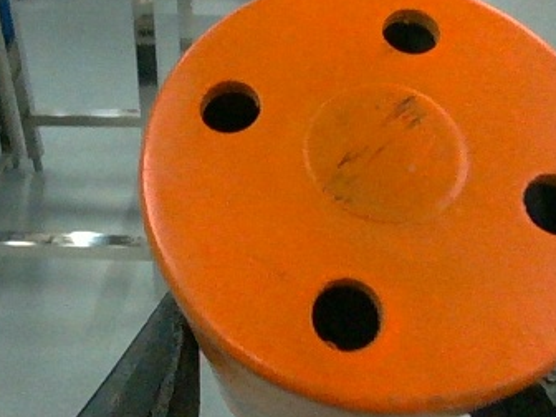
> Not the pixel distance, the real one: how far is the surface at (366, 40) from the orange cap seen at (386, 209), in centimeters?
2
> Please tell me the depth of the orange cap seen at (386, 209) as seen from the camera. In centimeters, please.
6
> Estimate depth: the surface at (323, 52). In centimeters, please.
7
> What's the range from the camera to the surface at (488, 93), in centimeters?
7
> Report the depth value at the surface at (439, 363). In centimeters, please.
6
